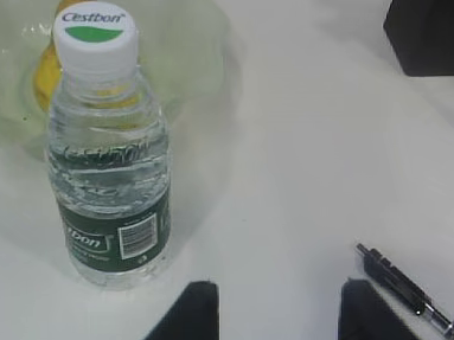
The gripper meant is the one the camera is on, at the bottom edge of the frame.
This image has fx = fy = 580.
[INFO] Fingers up or down in cam image for the black pen located at column 452, row 333: down
[INFO] end effector advance needed to reach the black pen located at column 452, row 333: 19.5 cm
[INFO] side shift to align with the black pen located at column 452, row 333: right 10.7 cm
